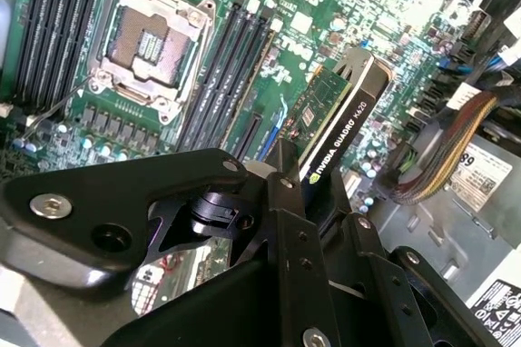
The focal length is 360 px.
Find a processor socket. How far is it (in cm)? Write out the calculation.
Position in the image: (152, 36)
Endpoints: (97, 26), (199, 66)
Apparent size = √((199 - 97)² + (66 - 26)²) = 110 px
True size ≈ 7.7 cm
Distance = focal length × true size / apparent size = 360 × 7.7 / 110 = 25.2 cm
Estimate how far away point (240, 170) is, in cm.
11.4
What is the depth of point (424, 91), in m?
0.304
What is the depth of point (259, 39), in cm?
27.4
